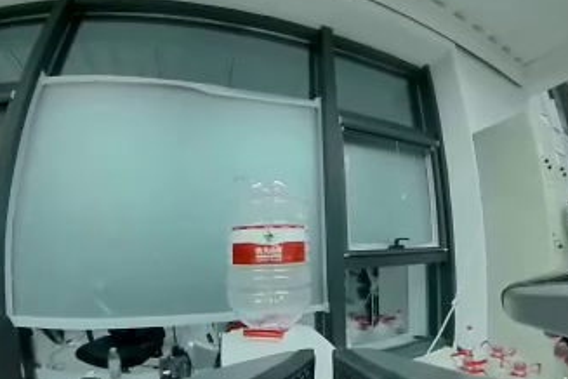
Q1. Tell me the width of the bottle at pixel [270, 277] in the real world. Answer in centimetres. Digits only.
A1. 20.5

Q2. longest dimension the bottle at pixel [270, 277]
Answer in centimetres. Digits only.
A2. 39.4

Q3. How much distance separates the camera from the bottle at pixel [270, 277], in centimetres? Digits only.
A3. 64.7

